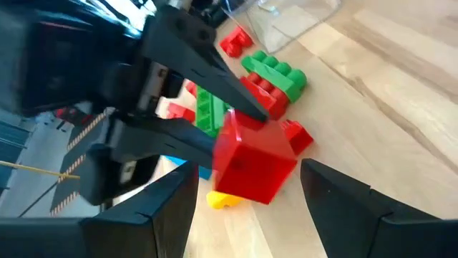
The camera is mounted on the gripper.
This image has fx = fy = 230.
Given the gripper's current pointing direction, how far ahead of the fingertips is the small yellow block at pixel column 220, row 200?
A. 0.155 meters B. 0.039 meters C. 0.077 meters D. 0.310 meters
A
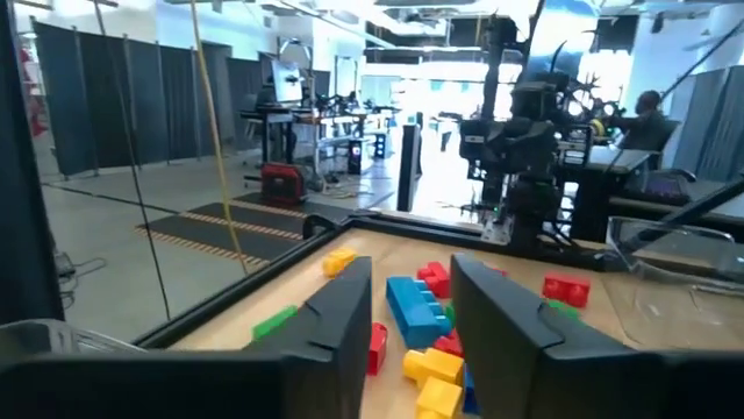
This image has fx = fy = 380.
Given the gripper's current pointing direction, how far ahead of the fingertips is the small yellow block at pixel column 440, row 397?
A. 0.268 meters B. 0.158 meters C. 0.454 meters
B
